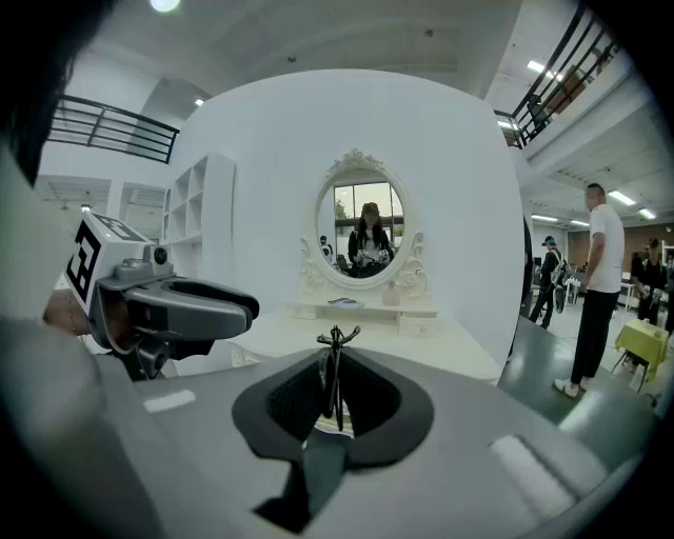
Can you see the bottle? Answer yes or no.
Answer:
yes
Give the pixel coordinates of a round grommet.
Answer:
not found
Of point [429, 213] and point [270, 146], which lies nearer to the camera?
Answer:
point [429, 213]
